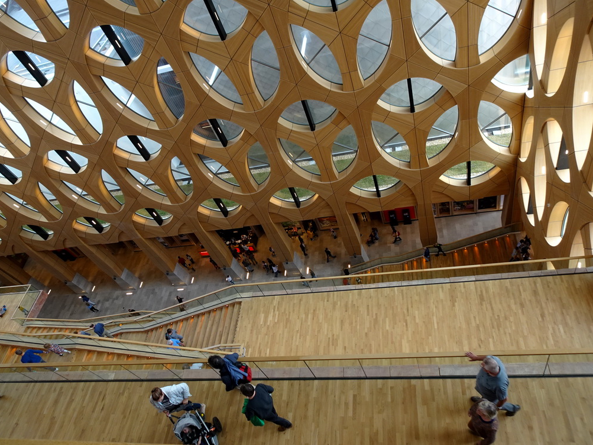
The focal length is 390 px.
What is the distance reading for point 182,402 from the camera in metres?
8.00

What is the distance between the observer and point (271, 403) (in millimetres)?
7038

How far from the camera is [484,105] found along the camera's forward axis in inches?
632

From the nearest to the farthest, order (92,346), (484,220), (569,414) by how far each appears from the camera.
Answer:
(569,414) < (92,346) < (484,220)

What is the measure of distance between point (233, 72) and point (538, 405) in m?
14.2

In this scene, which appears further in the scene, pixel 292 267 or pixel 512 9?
pixel 292 267

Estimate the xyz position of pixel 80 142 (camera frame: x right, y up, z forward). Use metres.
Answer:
(-11.05, 4.10, 20.22)

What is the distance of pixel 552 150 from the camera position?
13.3 metres

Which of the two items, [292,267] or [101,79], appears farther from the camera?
[292,267]

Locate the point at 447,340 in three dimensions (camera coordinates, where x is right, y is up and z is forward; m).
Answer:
(4.33, -3.38, 11.30)

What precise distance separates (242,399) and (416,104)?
43.4 feet

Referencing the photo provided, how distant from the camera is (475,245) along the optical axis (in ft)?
64.8

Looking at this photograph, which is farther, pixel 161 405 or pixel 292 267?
pixel 292 267

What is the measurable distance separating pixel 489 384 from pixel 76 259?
1303 inches

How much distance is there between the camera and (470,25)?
13.2m

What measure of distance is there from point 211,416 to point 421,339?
6380 mm

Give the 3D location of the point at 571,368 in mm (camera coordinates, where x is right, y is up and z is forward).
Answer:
(4847, -2570, 6961)

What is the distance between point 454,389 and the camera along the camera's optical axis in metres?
7.43

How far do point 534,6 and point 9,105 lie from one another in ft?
72.1

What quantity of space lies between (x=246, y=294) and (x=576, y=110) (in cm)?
1233

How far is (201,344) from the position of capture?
16271mm

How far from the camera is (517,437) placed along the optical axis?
21.6ft

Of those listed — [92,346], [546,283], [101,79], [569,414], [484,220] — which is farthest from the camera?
[484,220]
